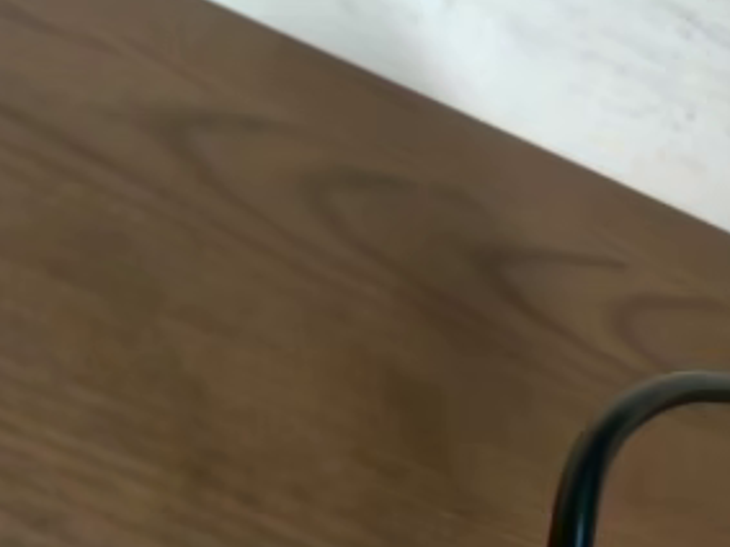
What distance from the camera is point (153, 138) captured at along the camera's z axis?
1.655 ft

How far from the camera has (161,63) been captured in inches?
20.85

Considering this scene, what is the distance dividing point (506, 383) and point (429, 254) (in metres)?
0.091

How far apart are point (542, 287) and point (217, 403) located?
205 millimetres

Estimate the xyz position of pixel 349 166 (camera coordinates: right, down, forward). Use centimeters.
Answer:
(-0.6, -6.4, 52.5)

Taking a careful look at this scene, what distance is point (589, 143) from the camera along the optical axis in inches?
21.71

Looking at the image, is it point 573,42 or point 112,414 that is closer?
point 112,414

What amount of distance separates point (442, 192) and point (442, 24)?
100mm

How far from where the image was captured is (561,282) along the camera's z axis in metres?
0.519

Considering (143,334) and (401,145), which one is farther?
(401,145)

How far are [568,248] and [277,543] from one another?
10.08 inches

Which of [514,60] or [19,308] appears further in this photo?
[514,60]

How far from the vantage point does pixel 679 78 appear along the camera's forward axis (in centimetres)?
48.4

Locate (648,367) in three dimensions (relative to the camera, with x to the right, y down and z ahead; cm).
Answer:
(17.8, 5.9, 50.3)

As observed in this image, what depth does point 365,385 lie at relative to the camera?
45.8 centimetres

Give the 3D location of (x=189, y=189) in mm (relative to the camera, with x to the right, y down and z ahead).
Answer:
(-92, -45, 494)

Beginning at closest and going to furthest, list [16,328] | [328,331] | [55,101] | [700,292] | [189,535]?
[189,535] < [16,328] < [328,331] < [55,101] < [700,292]

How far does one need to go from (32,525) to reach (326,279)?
184 mm

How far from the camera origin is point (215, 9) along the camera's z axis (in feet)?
1.837

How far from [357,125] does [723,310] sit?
27.2 centimetres

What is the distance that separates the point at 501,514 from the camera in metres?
0.438

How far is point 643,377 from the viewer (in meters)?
0.499

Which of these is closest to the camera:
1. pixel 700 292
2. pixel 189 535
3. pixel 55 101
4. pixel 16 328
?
pixel 189 535
